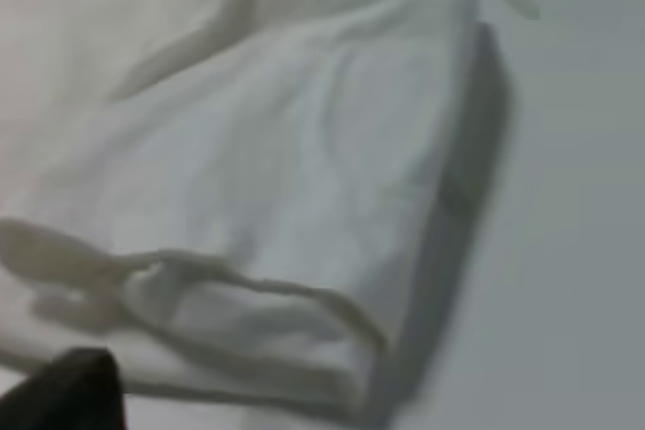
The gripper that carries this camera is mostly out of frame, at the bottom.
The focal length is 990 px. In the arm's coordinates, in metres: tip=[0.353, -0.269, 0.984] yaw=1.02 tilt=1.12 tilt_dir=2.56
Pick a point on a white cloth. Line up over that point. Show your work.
White cloth: pixel (201, 135)
Going straight down, the gripper lands: below the picture
Offset right in the picture ≈ -0.100 m
Offset up in the picture ≈ 0.216 m
Picture right, in the arm's axes = (cos(yaw), sin(yaw)) = (cos(1.02), sin(1.02)) = (0.523, 0.852)
Picture up, in the arm's axes = (-sin(yaw), cos(yaw)) = (-0.852, 0.523)
Move = offset right × picture right + offset up × picture up = -0.100 × (0.523, 0.852) + 0.216 × (-0.852, 0.523) = (-0.236, 0.028) m
Target = tip + move = (0.353, -0.269) + (-0.236, 0.028) = (0.117, -0.241) m
Distance to move = √((-0.236)² + 0.028²) = 0.238 m
Lined up before moving (within 0.02 m)? 0.238 ≥ 0.02, so no
